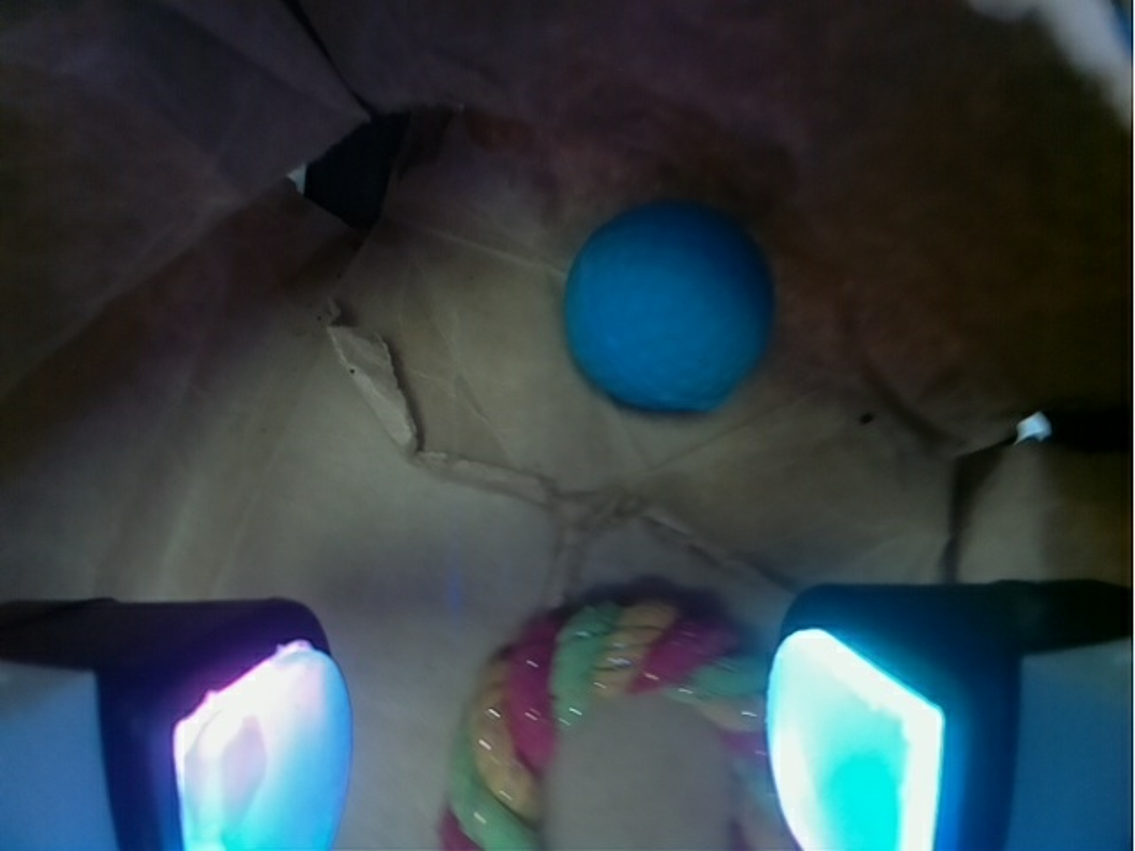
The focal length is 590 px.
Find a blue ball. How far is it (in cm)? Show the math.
Pixel: (671, 305)
Edges: (668, 201), (668, 412)
Apparent span = 412 − 201 = 211 px
Physical span ≈ 3.9 cm
Depth = focal length × physical span ÷ apparent span = 590 × 3.9 ÷ 211 = 10.9 cm
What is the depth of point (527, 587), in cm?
11.9
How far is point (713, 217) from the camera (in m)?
0.106
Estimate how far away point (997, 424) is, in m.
0.120
